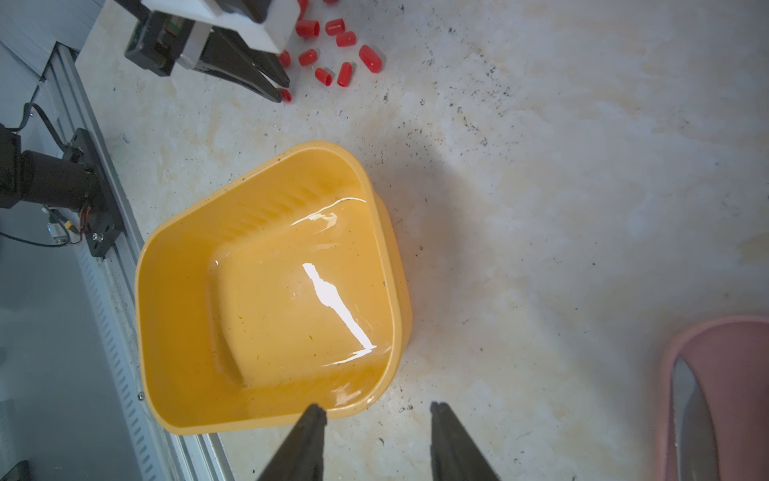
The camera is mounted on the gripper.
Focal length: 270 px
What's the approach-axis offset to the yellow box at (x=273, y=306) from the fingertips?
14.8 centimeters
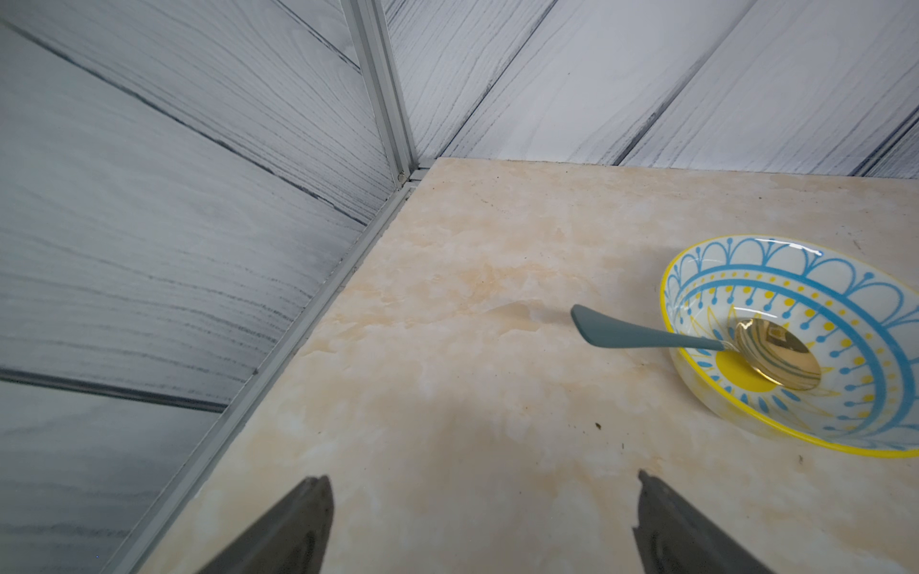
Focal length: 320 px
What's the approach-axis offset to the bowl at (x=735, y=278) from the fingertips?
11.6 centimeters
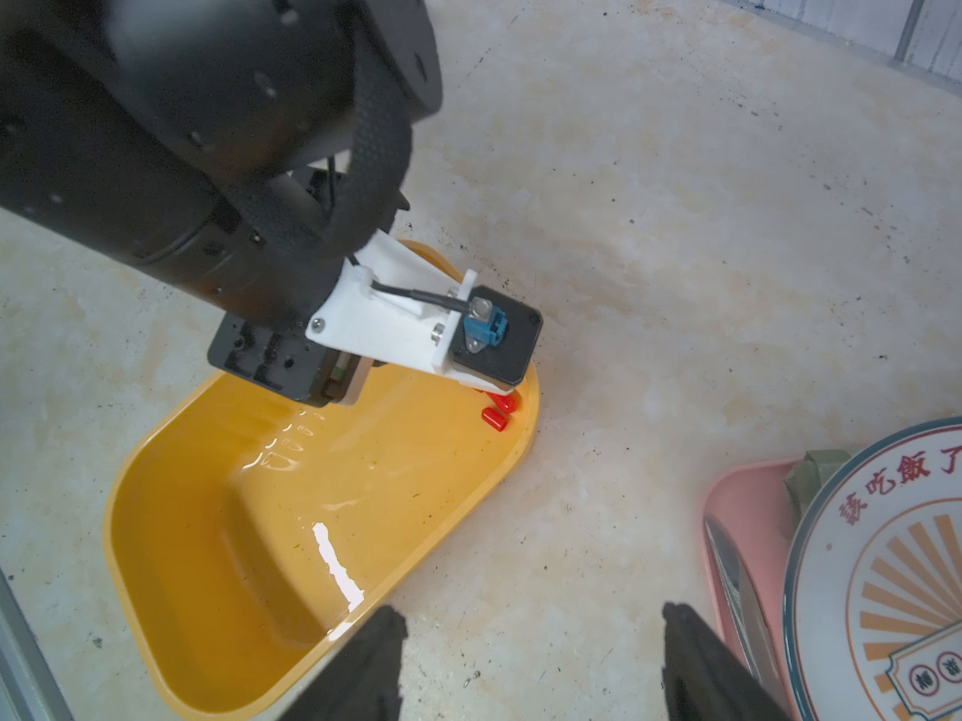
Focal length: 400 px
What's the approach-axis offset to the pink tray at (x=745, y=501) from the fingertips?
12.2 centimeters
